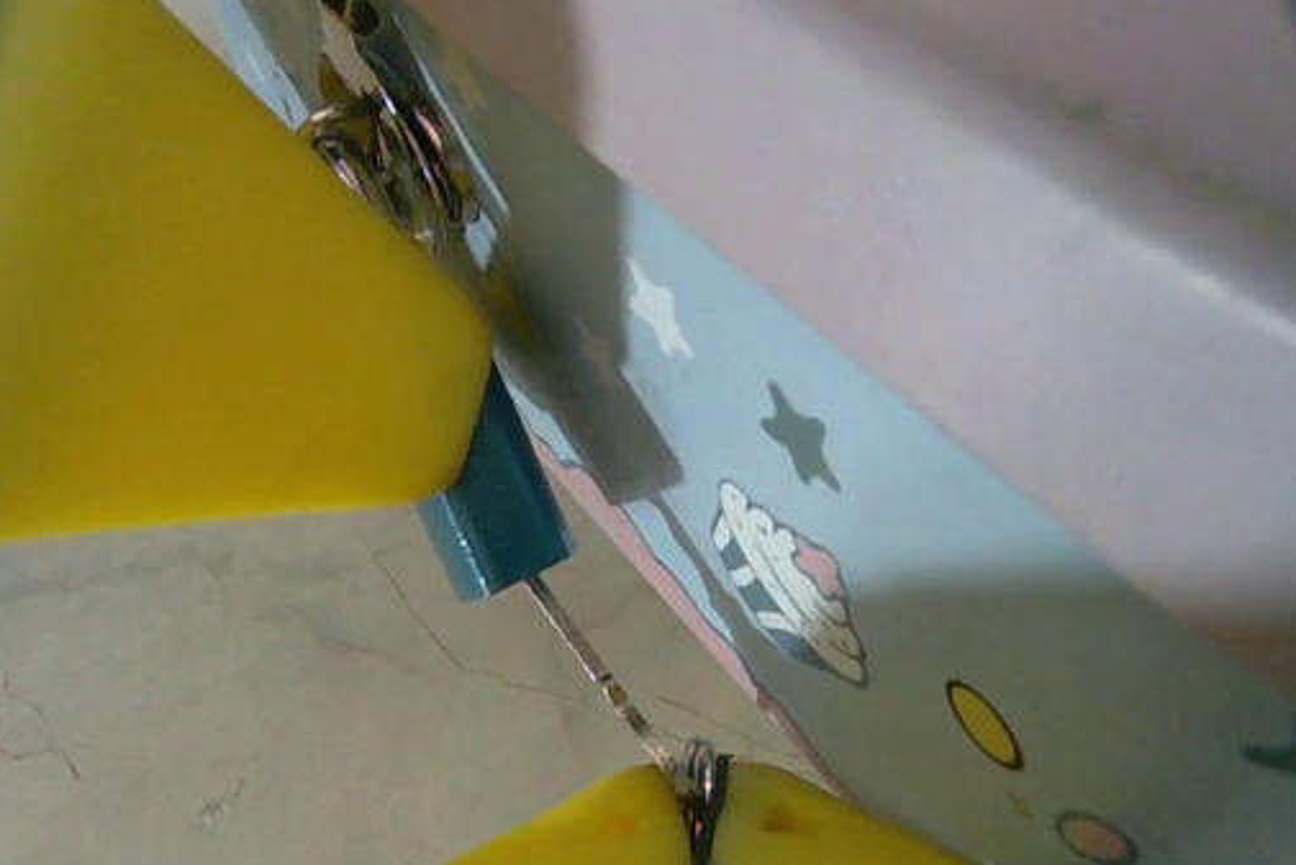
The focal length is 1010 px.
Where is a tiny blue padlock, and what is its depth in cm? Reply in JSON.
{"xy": [491, 522], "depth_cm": 8.5}
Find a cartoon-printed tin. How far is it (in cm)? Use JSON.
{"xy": [979, 316], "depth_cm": 4.5}
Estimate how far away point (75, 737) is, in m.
0.199
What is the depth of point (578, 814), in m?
0.082
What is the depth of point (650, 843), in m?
0.076
